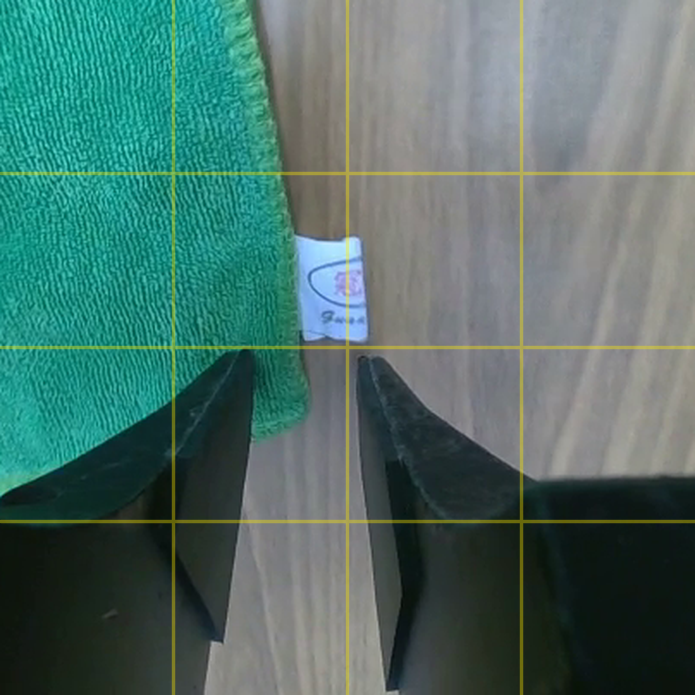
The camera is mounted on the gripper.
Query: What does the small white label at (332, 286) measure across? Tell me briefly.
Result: The small white label at (332, 286) has a width of 1.5 cm.
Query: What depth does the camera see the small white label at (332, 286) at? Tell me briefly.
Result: The small white label at (332, 286) sits 14.8 cm from the camera.
